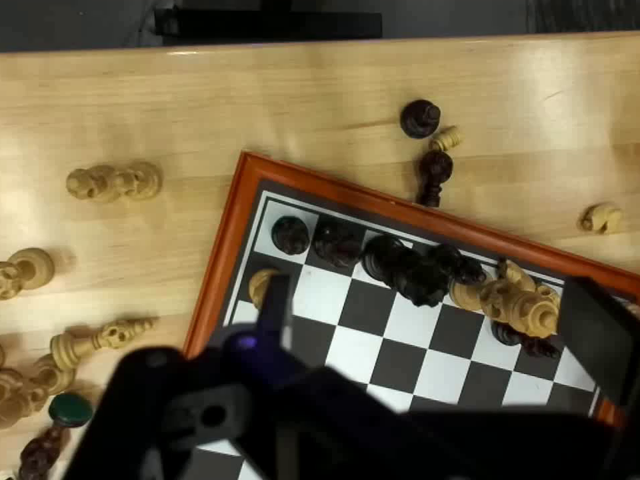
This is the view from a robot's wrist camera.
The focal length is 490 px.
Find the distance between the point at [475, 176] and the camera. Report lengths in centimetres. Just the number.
40.3
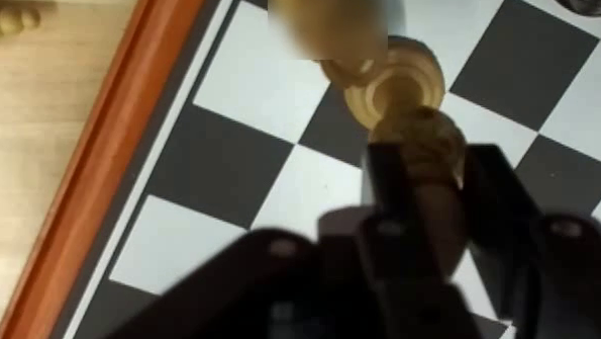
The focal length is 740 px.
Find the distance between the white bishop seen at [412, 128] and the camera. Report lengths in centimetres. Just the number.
17.6
